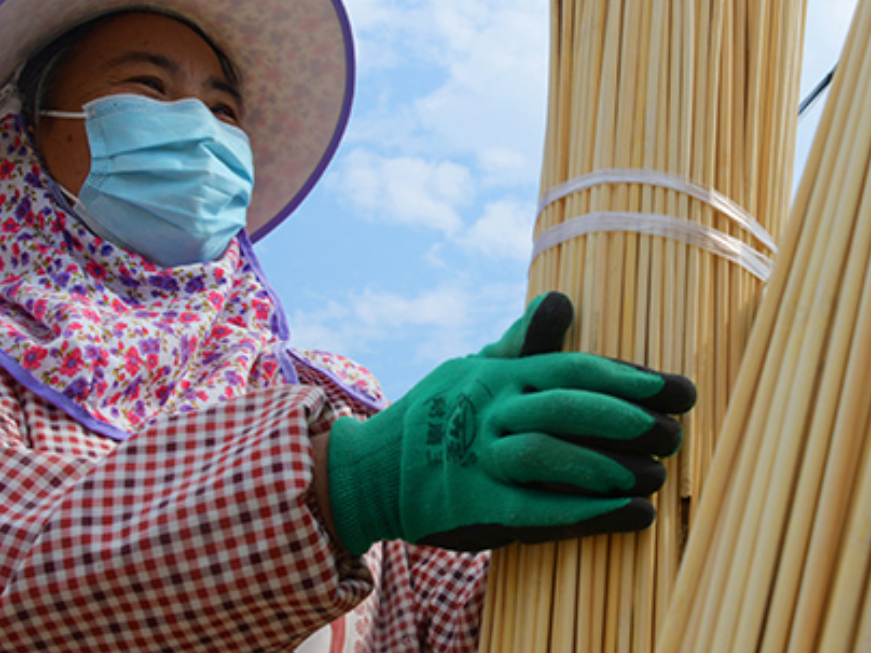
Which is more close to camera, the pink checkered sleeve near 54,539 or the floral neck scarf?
The pink checkered sleeve

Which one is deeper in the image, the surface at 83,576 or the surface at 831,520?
The surface at 83,576

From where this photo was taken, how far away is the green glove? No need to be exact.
79cm

